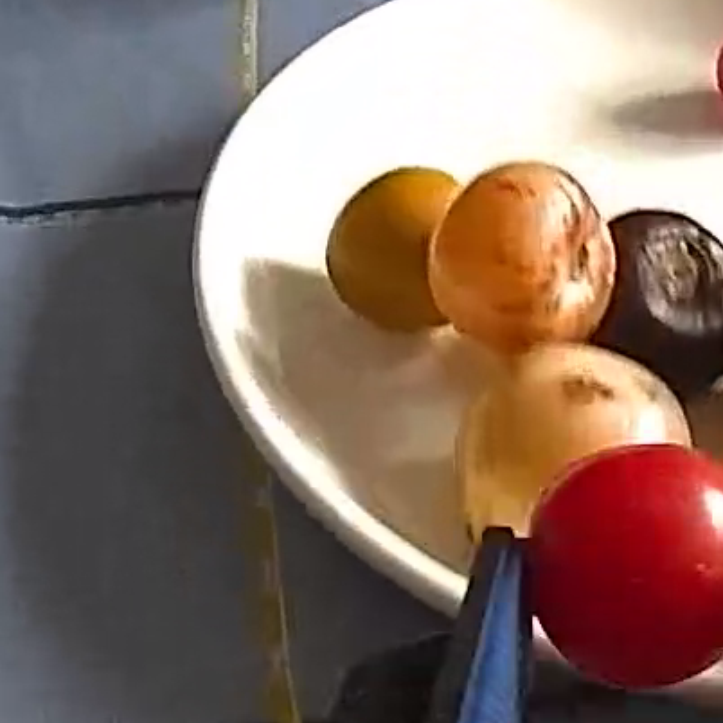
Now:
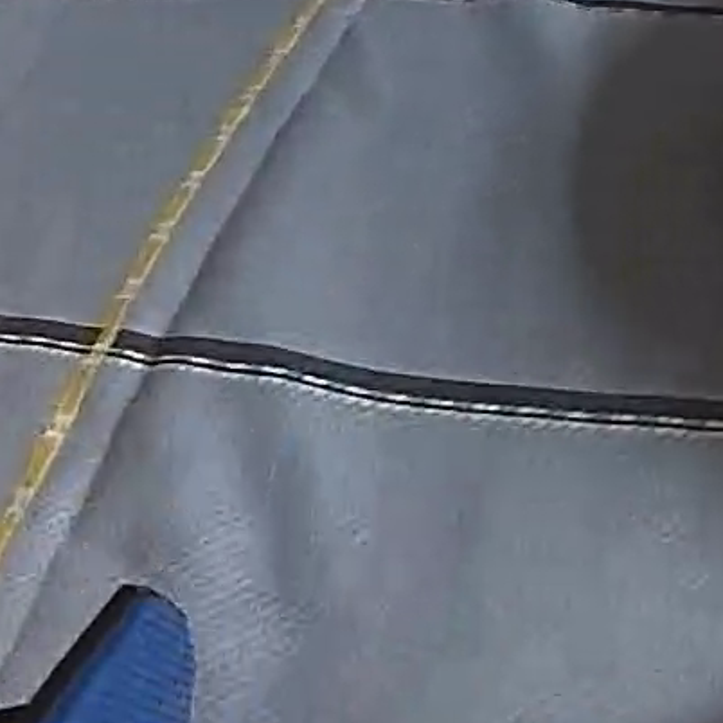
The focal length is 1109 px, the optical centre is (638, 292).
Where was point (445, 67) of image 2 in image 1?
out of view
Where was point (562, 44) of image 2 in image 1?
out of view
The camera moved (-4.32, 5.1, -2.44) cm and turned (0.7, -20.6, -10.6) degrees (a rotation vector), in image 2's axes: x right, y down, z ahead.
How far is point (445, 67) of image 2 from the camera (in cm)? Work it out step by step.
In image 1: out of view, so can't triangulate
Depth ≈ 31.4 cm
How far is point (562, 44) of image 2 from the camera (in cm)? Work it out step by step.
In image 1: out of view, so can't triangulate
Depth ≈ 32.4 cm
